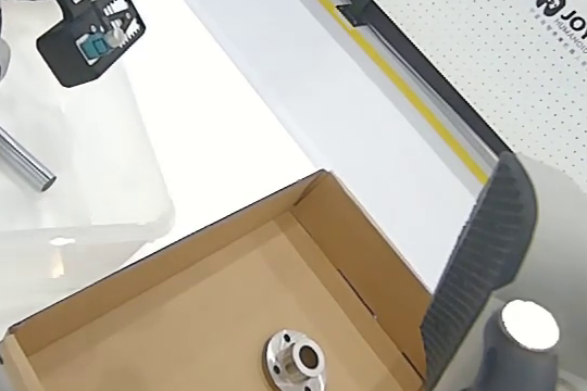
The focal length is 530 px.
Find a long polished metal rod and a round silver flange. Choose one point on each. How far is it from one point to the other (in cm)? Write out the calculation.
Long polished metal rod: at (25, 164), depth ≈ 37.0 cm
Round silver flange: at (296, 364), depth ≈ 37.3 cm
Gap across the image ≈ 23.9 cm
Depth gap = 37.3 - 37.0 = 0.3 cm
Total distance = √(gap across the image² + depth gap²) = √(23.9² + 0.3²) = 23.9 cm
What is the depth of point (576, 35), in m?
1.173
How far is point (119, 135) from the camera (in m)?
0.391
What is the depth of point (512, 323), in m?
0.073
